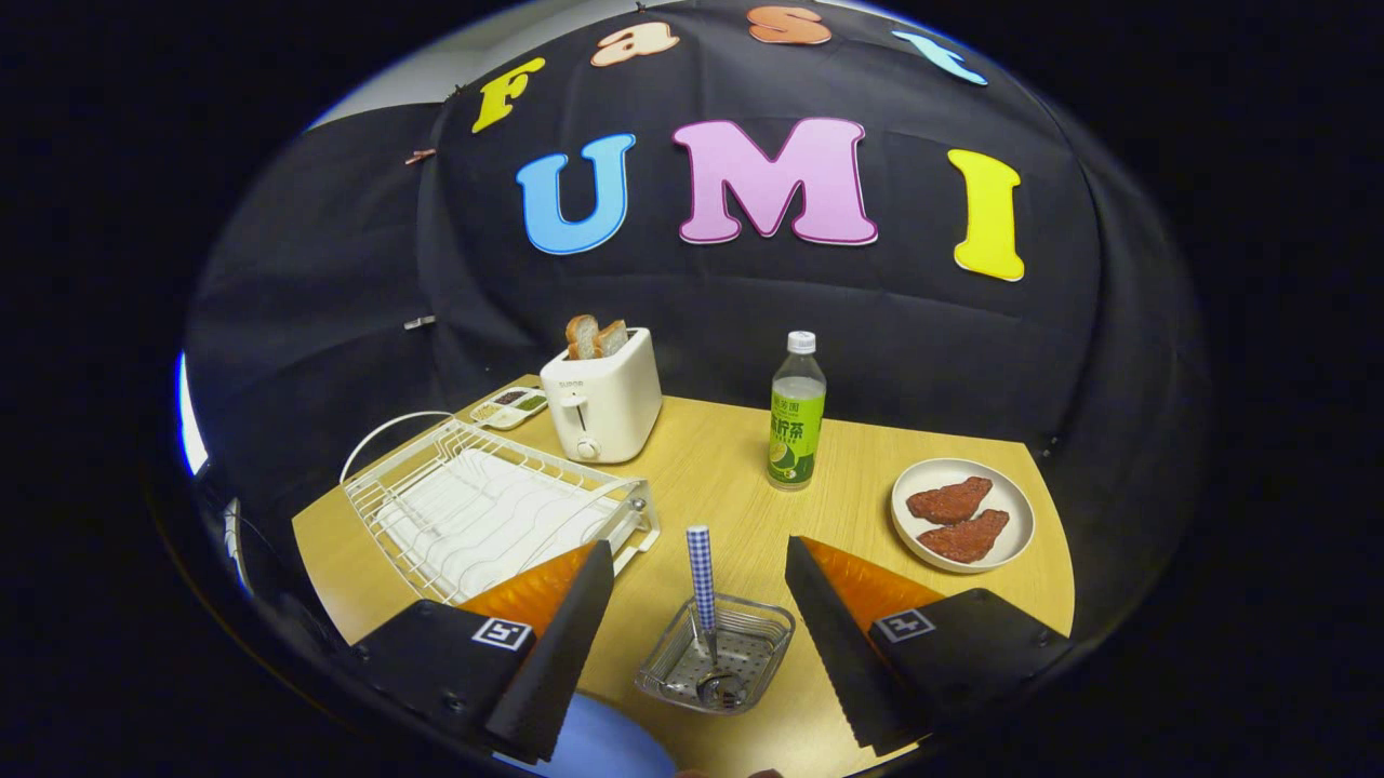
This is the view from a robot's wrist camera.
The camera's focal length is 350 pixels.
Is the measured width of the green-labelled bottle below 0.04m? (Y/N)
Answer:
N
the move from the green-labelled bottle located at (797,417) to the white toaster located at (602,402) in camera left/right, up/down, forward/back?
Answer:
left by 0.218m / up by 0.018m / forward by 0.071m
